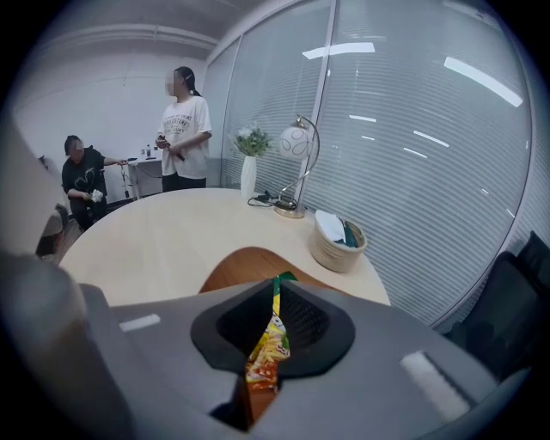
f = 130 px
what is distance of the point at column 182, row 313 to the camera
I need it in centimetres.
4 centimetres.

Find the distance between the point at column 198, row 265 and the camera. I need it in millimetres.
254 millimetres.

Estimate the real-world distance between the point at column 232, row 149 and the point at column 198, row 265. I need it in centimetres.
123 centimetres.

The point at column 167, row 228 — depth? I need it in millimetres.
333 millimetres.

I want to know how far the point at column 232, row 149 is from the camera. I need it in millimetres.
1168 millimetres.

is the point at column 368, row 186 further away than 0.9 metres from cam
No.

